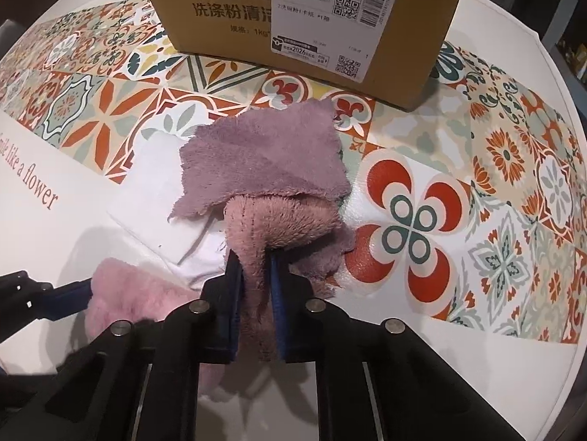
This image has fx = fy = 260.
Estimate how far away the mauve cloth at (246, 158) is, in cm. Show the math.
Actual size ≈ 10.0 cm
Edges: (182, 165), (340, 148)
Apparent size = √((340 − 182)² + (165 − 148)²) = 159 px
Depth = focal length × actual size ÷ apparent size = 260 × 10.0 ÷ 159 = 16.4 cm
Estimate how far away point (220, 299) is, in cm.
8.4
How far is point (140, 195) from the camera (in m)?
0.17
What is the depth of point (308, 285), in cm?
9.2
